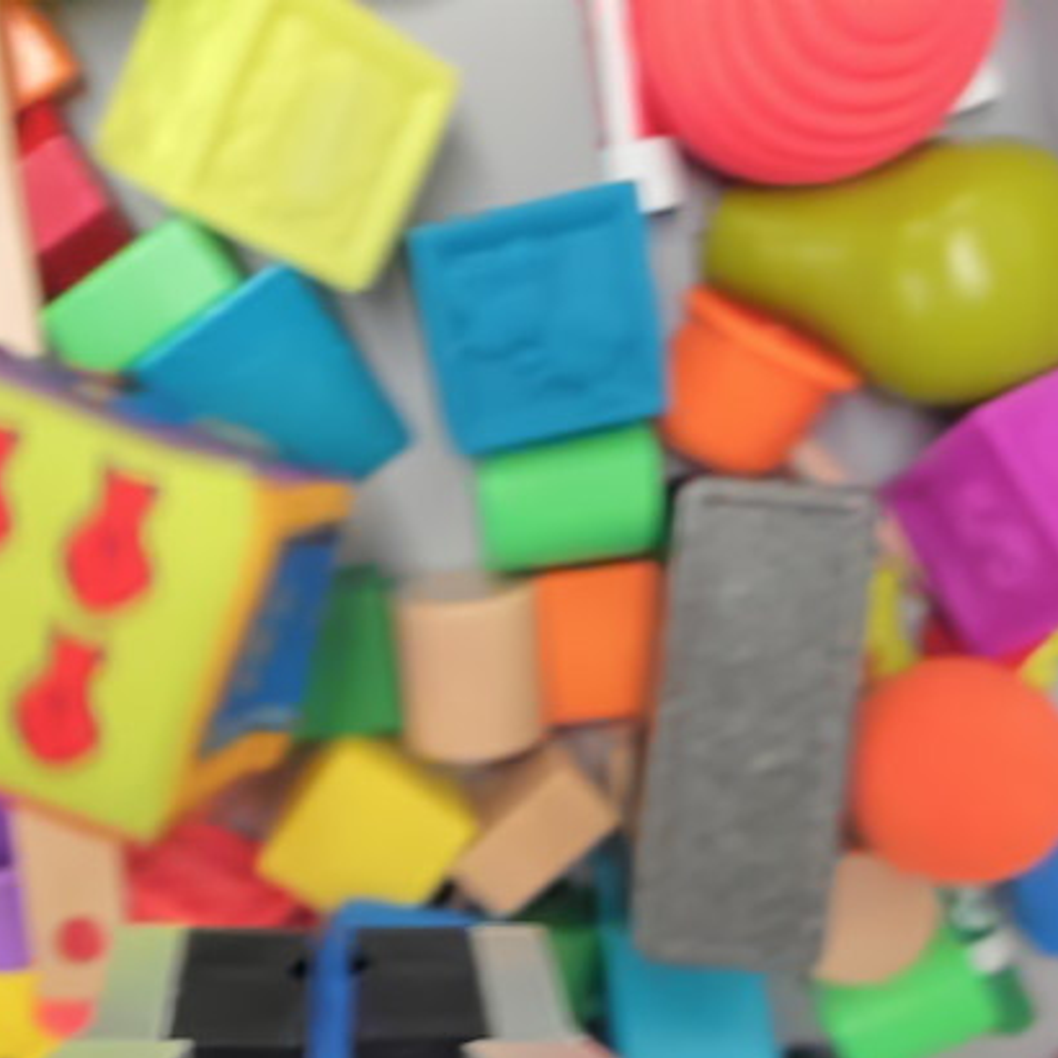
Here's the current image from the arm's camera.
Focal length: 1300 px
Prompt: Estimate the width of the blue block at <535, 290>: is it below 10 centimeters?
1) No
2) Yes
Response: 2

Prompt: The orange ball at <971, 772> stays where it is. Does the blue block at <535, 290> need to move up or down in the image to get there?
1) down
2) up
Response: 1

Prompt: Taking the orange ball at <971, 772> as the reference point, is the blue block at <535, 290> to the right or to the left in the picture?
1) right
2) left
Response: 2

